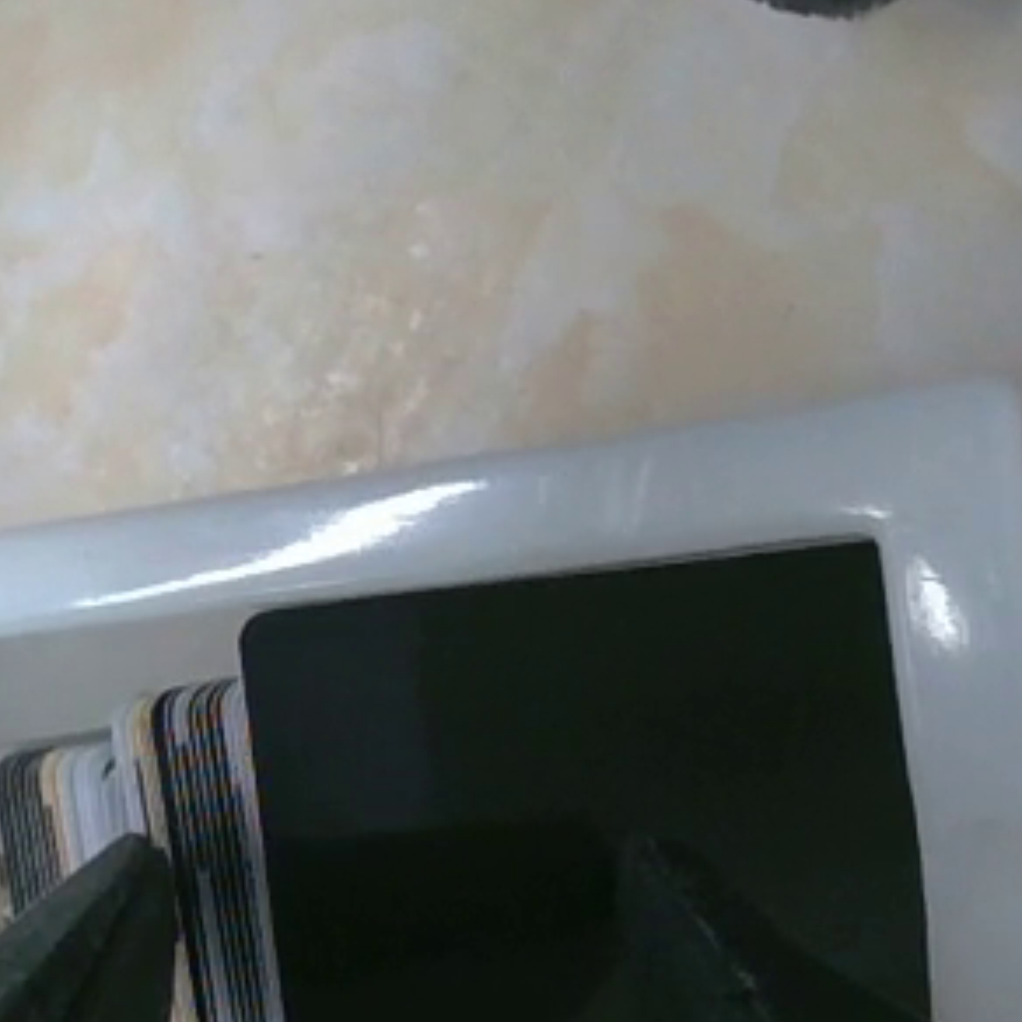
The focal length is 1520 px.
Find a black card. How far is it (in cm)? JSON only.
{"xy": [509, 722], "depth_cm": 14.5}
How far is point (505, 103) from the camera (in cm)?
19.9
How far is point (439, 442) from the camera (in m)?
0.208
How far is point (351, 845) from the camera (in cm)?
14.1
